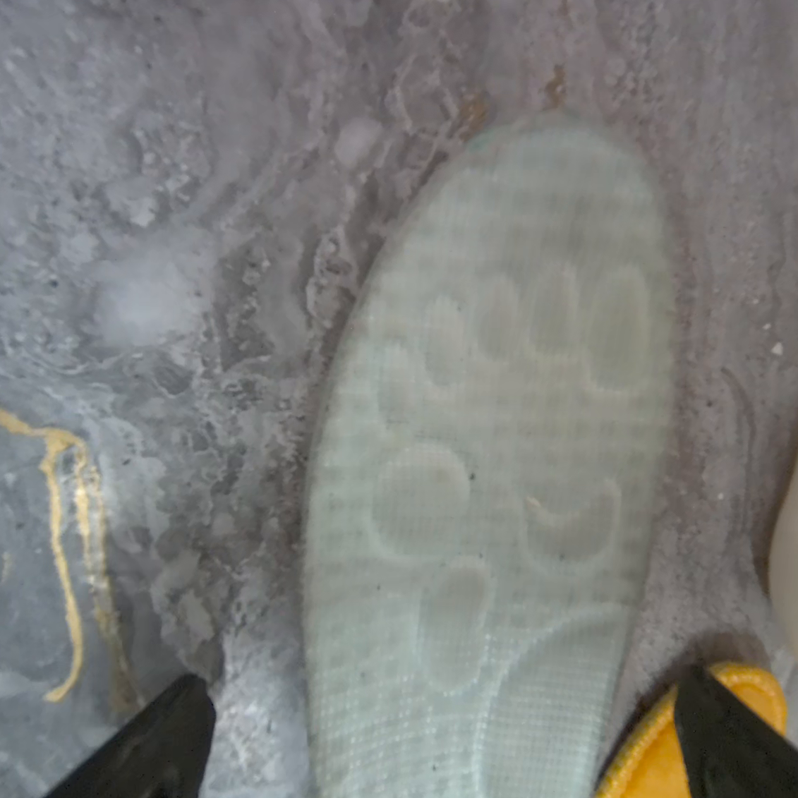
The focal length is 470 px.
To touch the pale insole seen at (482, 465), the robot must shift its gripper 1 centimetre to the right, 3 centimetres up and 3 centimetres forward.
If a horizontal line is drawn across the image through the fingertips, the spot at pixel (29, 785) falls below it.
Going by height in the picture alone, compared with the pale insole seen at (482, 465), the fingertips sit lower.
